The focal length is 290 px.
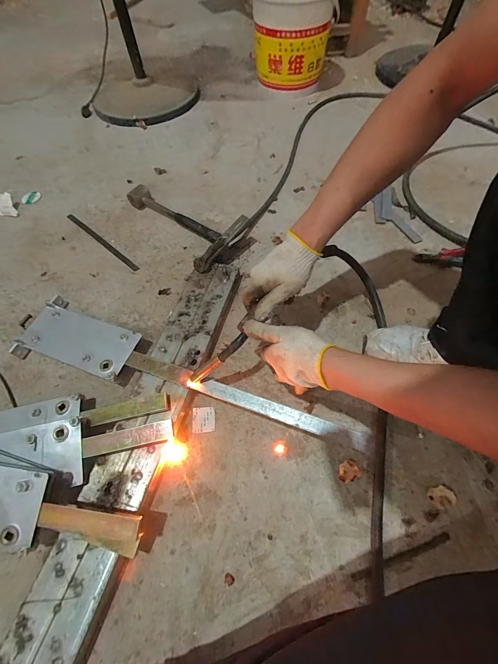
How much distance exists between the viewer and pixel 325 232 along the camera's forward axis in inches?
17.08

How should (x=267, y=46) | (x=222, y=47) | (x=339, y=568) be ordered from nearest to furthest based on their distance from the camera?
(x=339, y=568) < (x=267, y=46) < (x=222, y=47)

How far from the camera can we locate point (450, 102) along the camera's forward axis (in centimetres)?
33.7

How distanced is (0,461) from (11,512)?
8.0cm

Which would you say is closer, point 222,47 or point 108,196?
point 108,196

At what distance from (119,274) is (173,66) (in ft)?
3.314

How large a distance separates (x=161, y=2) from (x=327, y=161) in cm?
156.3

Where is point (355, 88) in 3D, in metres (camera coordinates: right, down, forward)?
(0.400, -0.913, 1.105)

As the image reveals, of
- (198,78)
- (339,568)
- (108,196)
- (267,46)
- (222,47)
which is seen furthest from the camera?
(222,47)

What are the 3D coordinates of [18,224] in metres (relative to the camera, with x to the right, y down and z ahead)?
(-0.610, -0.285, 0.781)

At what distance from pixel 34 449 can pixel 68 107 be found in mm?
1246

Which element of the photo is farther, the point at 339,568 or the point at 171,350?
the point at 171,350

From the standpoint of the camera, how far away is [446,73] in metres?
0.318

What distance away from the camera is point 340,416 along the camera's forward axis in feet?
1.729

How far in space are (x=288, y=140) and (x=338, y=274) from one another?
56.1 cm

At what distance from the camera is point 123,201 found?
818mm

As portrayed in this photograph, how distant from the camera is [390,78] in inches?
43.10

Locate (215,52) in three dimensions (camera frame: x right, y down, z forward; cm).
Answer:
(-14.5, -119.9, 126.5)

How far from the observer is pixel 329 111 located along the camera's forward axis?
40.56 inches

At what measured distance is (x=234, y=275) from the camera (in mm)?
646

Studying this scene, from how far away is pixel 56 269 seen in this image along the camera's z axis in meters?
0.709

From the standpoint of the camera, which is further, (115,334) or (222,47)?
(222,47)

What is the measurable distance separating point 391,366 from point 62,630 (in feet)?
1.753
